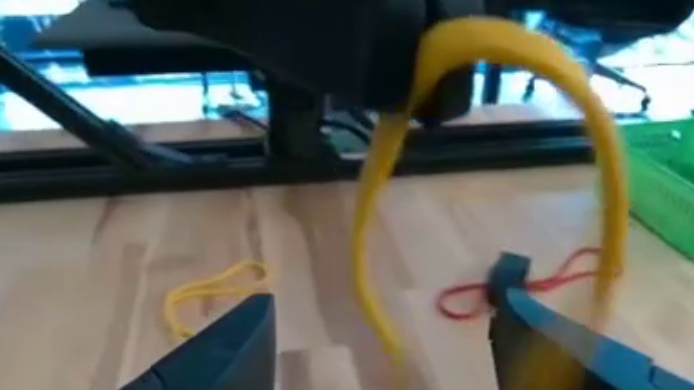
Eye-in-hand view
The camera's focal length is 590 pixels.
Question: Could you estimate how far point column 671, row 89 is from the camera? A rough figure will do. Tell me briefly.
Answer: Maybe 338cm.

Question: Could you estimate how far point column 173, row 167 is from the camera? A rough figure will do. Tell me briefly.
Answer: Maybe 52cm.

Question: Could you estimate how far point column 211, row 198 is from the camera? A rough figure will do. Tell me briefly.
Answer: Maybe 51cm.

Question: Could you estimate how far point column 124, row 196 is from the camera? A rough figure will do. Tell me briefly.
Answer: Maybe 52cm.

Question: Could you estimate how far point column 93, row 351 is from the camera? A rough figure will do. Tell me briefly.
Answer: Maybe 34cm.

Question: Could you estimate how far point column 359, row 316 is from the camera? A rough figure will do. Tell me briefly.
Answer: Maybe 37cm.

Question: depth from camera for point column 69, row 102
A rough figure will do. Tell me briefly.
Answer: Somewhere near 48cm.

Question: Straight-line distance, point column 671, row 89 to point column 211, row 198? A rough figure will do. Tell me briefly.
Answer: 353cm or so.

